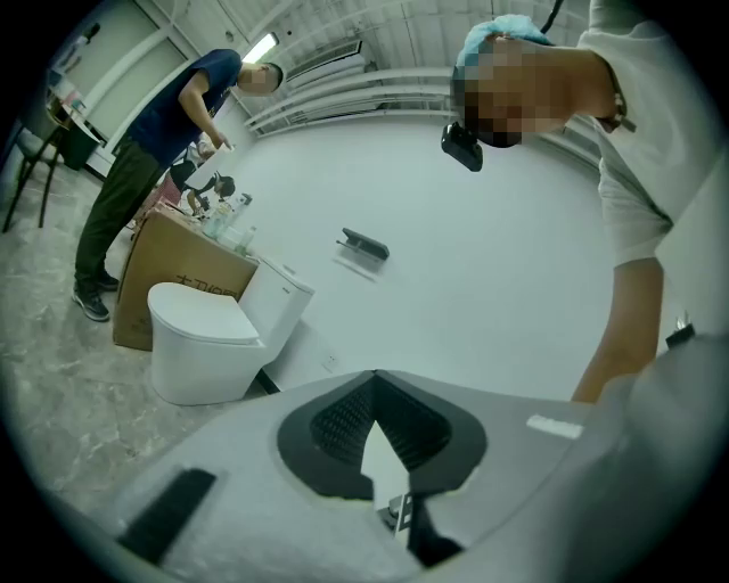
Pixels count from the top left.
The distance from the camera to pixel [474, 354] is 0.666 meters.
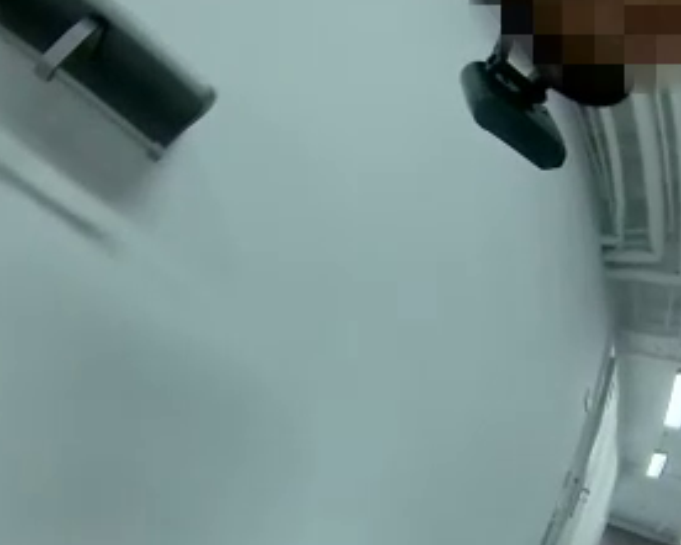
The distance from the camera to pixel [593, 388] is 2.184 meters.
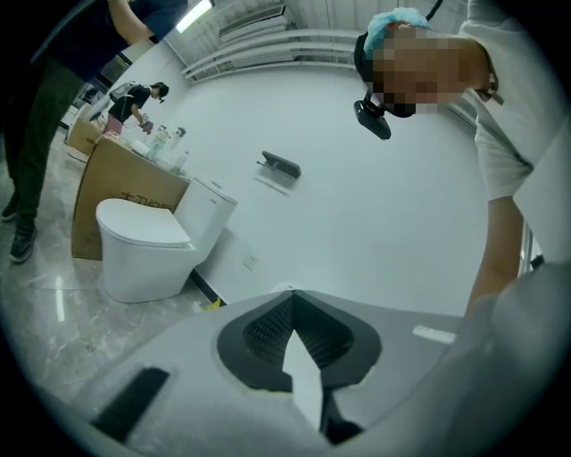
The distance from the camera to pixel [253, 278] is 0.803 meters.
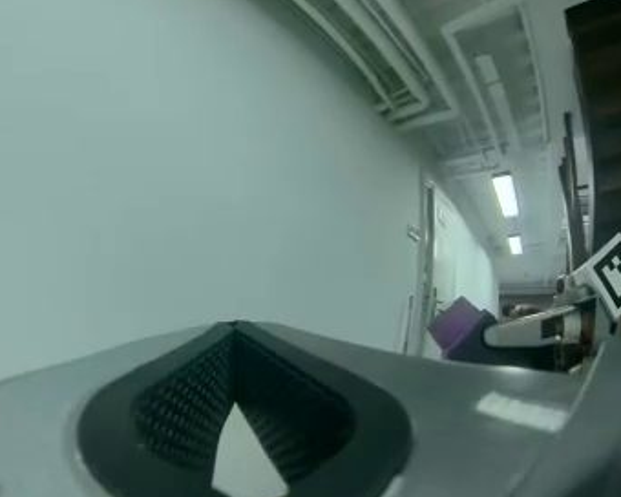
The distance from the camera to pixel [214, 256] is 0.928 meters.
